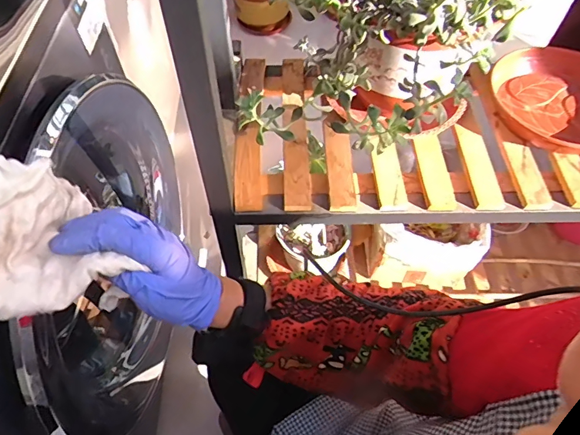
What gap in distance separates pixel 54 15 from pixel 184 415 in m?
1.114

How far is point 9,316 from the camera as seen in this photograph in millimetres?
318

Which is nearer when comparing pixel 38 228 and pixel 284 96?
pixel 38 228

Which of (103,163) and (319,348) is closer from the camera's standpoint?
(319,348)

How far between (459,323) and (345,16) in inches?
11.31

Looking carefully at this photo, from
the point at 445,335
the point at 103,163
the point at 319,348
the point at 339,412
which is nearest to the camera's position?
the point at 445,335

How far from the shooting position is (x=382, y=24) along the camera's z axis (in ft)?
1.263

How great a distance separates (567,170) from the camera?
500mm

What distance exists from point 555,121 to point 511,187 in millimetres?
128

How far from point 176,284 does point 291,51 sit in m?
1.550

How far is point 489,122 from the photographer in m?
0.547

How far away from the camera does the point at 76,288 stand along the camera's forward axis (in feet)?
1.112

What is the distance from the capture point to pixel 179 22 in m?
0.284

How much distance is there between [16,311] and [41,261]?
5.3cm

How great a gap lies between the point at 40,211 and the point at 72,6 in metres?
0.337

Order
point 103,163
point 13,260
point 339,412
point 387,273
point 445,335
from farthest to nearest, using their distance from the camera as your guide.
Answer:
1. point 387,273
2. point 103,163
3. point 339,412
4. point 445,335
5. point 13,260

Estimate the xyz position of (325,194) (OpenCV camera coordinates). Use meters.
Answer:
(0.039, -0.026, 0.484)

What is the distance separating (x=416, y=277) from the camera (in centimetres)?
93.9

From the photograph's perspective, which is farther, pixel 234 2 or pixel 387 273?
pixel 234 2

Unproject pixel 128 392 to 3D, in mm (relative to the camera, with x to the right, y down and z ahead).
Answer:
(-342, 371, 914)

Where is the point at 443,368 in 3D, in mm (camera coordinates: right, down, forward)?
(128, 125, 360)

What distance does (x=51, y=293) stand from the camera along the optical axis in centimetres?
33.3

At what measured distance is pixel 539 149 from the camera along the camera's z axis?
51.4cm
